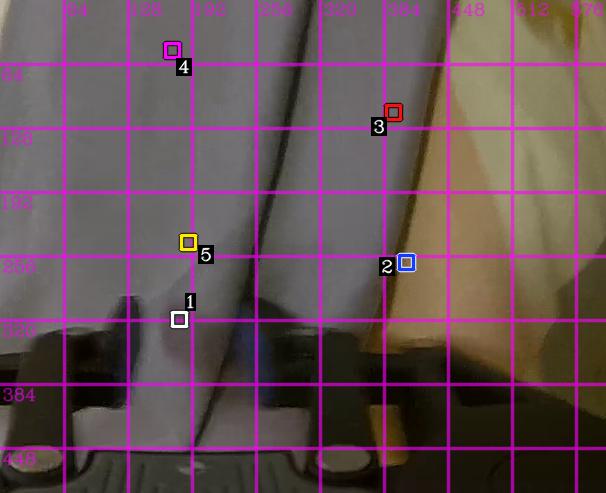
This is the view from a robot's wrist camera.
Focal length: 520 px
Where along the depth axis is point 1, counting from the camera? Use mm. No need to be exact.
142

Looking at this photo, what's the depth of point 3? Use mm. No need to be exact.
122

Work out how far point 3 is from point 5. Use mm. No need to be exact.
65

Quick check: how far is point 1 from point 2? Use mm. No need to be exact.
64

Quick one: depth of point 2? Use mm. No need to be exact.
129

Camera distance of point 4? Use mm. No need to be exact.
143

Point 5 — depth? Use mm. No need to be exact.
142

